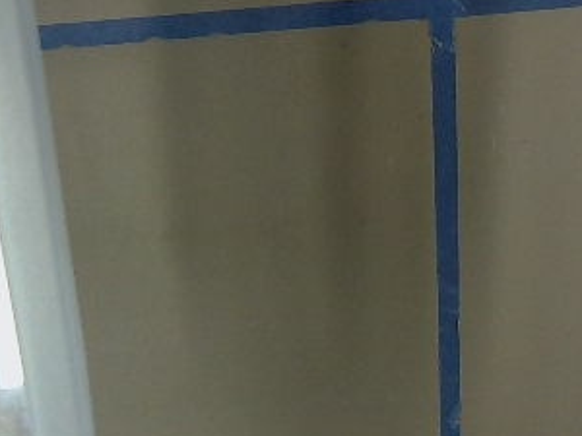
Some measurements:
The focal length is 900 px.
Q1. distance from camera to point (565,227)? [millimetres] A rough figure will do.
A1. 398 mm.

Q2. How far does point (441,303) lie from the point of view of this shot? [millimetres] A rough figure will do.
A2. 415 mm.

Q3. Does the gap between the lens and point (400,59) exceed 300 mm?
A3. Yes.

Q4. What depth does the camera see point (355,99) at? [millimetres] A rough figure will do.
A4. 374 mm.

Q5. What depth does the camera see point (559,212) at? [millimetres] A rough figure will do.
A5. 395 mm.

Q6. For this image, determine the depth of point (425,128). [millimetres] A rough figure will do.
A6. 379 mm.

